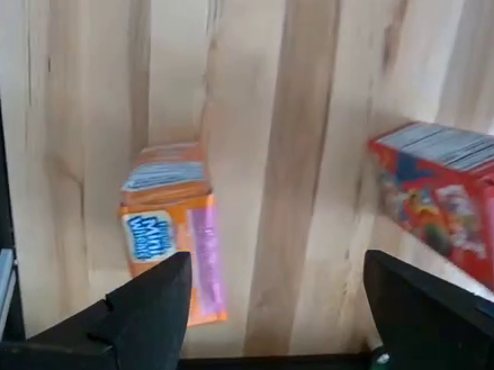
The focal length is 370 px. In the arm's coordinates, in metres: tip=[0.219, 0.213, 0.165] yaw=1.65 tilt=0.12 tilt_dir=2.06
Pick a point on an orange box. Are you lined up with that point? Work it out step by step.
Orange box: at (167, 229)
Going straight down, the gripper lands at: (236, 156)
Offset right in the image ≈ -0.040 m
Offset up in the image ≈ -0.007 m
Image right, in the arm's axes = (cos(yaw), sin(yaw)) = (cos(1.65), sin(1.65)) = (-0.079, 0.997)
Image up, in the arm's axes = (-sin(yaw), cos(yaw)) = (-0.997, -0.079)
Move = offset right × image right + offset up × image up = -0.040 × (-0.079, 0.997) + (-0.007) × (-0.997, -0.079) = (0.010, -0.039) m
New position = tip + move = (0.219, 0.213) + (0.010, -0.039) = (0.229, 0.174) m
Distance to move = √(0.010² + (-0.039)²) = 0.040 m
Lined up (within 0.02 m)? 0.040 ≥ 0.02, so no
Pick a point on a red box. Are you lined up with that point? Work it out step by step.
Red box: at (472, 202)
Going straight down, the gripper lands at: (236, 156)
Offset right in the image ≈ 0.117 m
Offset up in the image ≈ -0.008 m
Image right, in the arm's axes = (cos(yaw), sin(yaw)) = (cos(1.65), sin(1.65)) = (-0.079, 0.997)
Image up, in the arm's axes = (-sin(yaw), cos(yaw)) = (-0.997, -0.079)
Move = offset right × image right + offset up × image up = 0.117 × (-0.079, 0.997) + (-0.008) × (-0.997, -0.079) = (-0.001, 0.117) m
New position = tip + move = (0.219, 0.213) + (-0.001, 0.117) = (0.218, 0.330) m
Distance to move = √((-0.001)² + 0.117²) = 0.117 m
Lined up (within 0.02 m)? 0.117 ≥ 0.02, so no
